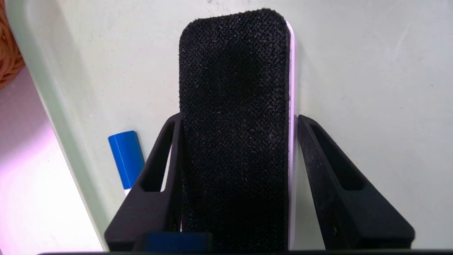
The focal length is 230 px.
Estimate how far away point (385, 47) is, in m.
0.09
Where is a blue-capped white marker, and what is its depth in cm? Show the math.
Position in the image: (123, 141)
Edge pixels: (117, 166), (142, 158)
Size in pixels = √((142 − 117)² + (166 − 158)²) = 26 px
Actual size ≈ 1.5 cm
Depth = focal length × actual size / size in pixels = 230 × 1.5 / 26 = 13.3 cm
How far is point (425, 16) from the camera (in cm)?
8.8
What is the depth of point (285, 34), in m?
0.10
